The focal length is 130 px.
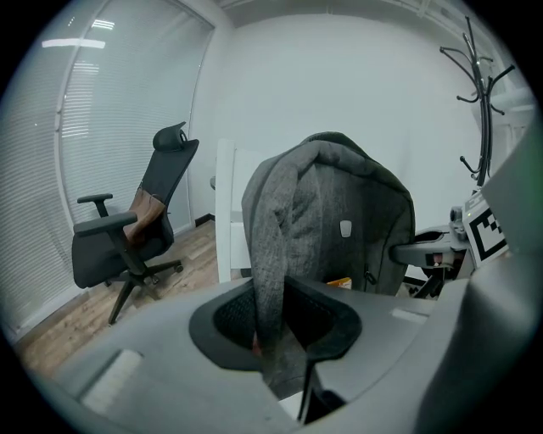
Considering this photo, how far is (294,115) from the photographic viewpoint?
911 mm

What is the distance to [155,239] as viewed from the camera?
0.519 metres

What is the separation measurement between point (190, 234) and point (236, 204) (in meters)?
1.412

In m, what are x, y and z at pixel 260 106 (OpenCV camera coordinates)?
(-0.104, -1.013, 0.973)

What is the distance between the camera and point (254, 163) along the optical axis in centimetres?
18.1

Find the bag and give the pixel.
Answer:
[348,221]

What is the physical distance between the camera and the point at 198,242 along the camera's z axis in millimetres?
1203

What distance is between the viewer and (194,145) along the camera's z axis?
0.596 m

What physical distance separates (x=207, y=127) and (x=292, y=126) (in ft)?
3.219

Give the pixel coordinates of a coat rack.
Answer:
(479, 94)

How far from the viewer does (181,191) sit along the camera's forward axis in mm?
1174

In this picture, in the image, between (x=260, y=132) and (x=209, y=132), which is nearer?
(x=260, y=132)

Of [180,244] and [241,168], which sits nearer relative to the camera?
[241,168]

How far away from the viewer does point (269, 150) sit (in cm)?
109.0

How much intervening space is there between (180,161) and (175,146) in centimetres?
12.8

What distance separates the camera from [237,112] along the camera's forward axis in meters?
1.056

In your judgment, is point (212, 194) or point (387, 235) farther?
point (212, 194)

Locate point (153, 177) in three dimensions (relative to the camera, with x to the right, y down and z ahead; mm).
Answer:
(-715, -231, 602)

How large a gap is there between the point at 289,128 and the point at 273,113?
0.706ft
